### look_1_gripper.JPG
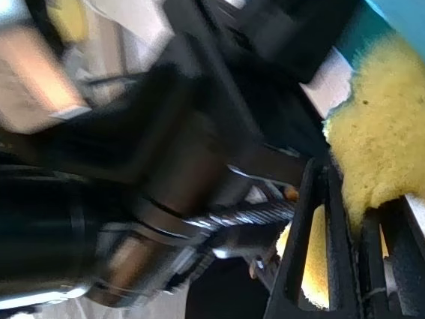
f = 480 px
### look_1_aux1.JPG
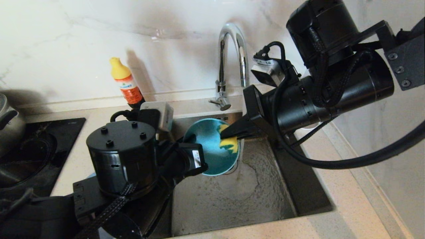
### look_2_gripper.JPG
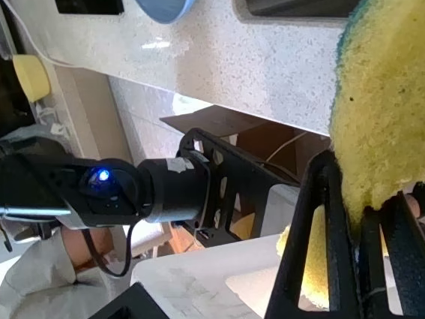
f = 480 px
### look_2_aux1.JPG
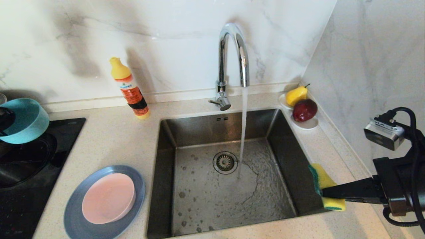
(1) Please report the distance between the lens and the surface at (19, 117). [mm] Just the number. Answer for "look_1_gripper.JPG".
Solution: 173
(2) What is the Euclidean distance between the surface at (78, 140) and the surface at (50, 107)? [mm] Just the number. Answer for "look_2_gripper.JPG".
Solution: 108
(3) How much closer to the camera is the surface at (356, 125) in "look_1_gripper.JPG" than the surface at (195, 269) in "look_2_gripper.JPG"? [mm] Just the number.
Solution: 231
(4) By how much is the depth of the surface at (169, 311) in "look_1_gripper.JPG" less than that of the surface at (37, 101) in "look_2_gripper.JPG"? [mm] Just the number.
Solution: 339
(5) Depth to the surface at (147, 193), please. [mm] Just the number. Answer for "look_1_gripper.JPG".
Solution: 209
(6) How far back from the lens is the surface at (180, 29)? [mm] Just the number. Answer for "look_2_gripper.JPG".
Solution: 602
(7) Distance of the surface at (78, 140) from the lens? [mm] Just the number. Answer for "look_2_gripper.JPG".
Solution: 1336
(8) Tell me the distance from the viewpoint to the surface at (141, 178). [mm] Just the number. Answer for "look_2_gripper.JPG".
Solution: 627
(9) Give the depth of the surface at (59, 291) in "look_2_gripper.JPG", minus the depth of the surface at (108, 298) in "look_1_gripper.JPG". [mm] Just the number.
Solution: 1032
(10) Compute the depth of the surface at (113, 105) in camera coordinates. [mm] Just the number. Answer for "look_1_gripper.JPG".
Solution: 198
